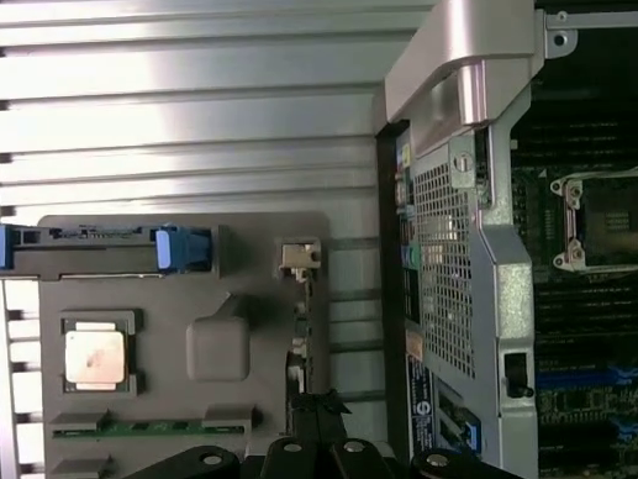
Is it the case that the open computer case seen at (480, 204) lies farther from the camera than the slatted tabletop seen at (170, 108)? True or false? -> False
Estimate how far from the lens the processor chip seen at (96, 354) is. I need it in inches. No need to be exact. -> 13 inches
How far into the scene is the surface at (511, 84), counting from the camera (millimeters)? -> 218 millimeters
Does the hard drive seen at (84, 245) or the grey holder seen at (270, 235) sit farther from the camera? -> The grey holder
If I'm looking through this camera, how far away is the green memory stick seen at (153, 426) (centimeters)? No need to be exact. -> 34 centimeters
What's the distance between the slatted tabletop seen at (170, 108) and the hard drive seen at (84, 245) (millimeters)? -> 189 millimeters
